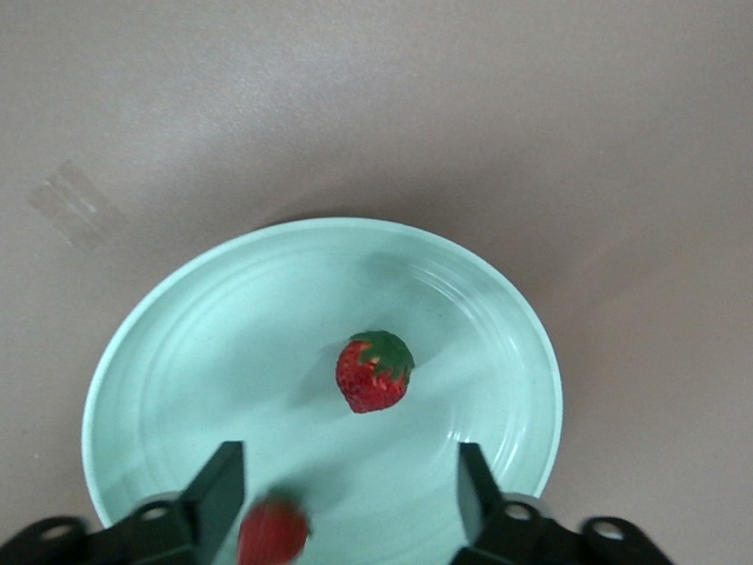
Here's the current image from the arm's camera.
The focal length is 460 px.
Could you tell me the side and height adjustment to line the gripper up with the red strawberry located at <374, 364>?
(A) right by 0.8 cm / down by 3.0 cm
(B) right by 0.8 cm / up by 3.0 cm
(B)
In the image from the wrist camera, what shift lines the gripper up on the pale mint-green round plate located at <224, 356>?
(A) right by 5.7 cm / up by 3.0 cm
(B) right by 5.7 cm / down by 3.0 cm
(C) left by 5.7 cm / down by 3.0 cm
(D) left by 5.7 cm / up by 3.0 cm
(D)
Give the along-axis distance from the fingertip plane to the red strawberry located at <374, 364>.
1.9 cm
